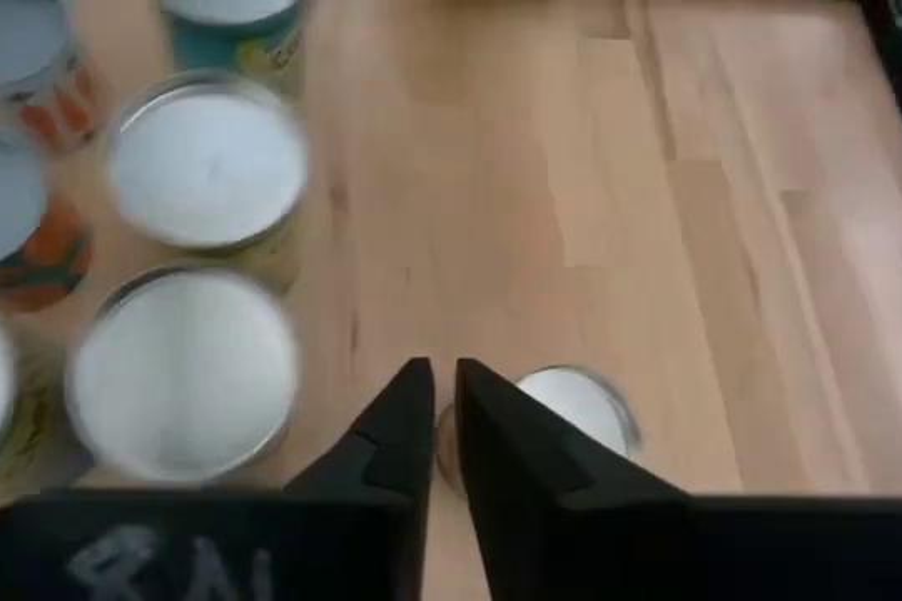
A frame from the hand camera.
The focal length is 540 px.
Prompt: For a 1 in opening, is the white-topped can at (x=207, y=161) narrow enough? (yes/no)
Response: No

